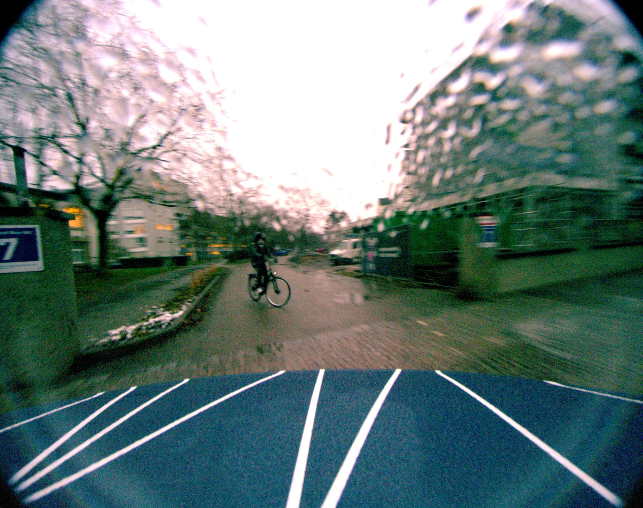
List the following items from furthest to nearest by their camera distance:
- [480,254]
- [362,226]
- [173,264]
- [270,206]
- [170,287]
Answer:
[270,206]
[362,226]
[173,264]
[170,287]
[480,254]

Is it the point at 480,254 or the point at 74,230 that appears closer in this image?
the point at 480,254

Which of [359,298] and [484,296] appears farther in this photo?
[359,298]

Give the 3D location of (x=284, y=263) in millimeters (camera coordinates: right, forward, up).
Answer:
(-4499, 26297, -765)

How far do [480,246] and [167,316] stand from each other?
716 centimetres

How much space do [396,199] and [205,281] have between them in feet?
247

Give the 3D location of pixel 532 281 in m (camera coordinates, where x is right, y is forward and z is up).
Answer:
(5.25, 5.67, -0.63)

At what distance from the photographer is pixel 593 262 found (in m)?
6.74

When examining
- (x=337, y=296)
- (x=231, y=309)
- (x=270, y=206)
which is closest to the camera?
(x=231, y=309)

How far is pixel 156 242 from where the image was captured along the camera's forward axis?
49215mm

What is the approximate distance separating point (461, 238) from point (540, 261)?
8.33 feet

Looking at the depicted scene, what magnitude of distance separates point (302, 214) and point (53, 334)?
90.8 ft

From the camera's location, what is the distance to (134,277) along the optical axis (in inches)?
544

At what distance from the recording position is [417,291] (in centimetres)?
681

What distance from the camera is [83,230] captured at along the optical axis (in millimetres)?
23338

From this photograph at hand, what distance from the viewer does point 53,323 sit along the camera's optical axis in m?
2.64

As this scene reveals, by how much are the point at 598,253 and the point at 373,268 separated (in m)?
6.77

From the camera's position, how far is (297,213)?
29947mm

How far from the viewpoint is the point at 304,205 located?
2972 centimetres

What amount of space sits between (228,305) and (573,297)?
8749 mm

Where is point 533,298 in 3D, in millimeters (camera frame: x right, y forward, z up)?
(5088, 5456, -1021)

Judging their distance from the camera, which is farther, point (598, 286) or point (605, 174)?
point (605, 174)

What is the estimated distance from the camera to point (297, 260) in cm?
2727
